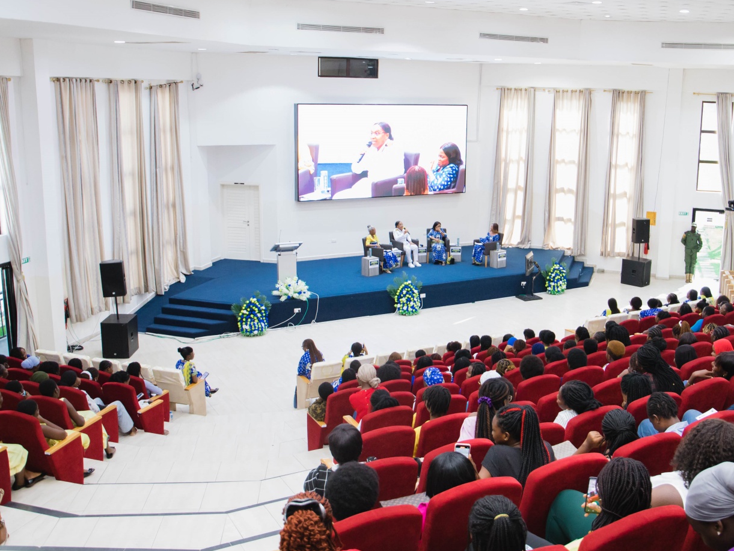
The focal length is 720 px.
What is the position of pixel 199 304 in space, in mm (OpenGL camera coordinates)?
(-3120, -537, -13972)

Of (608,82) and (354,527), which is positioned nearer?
(354,527)

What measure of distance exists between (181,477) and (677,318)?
239 inches

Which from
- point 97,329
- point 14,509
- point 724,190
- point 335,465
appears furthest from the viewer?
point 724,190

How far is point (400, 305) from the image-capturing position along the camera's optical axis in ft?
47.6

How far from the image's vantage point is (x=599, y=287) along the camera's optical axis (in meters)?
16.4

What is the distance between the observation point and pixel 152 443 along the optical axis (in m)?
7.99

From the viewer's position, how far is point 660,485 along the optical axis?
2977mm

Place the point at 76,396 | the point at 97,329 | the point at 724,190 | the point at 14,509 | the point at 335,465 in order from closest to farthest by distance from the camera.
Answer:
the point at 335,465, the point at 14,509, the point at 76,396, the point at 97,329, the point at 724,190

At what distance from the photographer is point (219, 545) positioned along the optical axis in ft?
15.3

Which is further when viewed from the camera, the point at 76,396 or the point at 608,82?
the point at 608,82

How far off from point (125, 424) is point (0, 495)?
2826 millimetres

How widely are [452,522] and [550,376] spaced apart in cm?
315

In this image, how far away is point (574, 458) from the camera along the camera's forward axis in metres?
3.35

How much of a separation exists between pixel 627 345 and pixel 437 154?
35.4 feet

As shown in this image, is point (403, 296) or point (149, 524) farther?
point (403, 296)

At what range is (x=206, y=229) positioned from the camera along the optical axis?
16.4 m

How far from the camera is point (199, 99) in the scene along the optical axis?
15.4 metres

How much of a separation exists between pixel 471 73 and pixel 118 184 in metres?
8.91

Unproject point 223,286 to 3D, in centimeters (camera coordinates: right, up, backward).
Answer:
(-284, -20, -1479)

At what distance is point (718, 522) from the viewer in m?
2.34

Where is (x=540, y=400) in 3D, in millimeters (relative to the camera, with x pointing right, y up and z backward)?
(1350, -971, -5493)

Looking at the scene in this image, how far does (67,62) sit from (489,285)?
911 cm
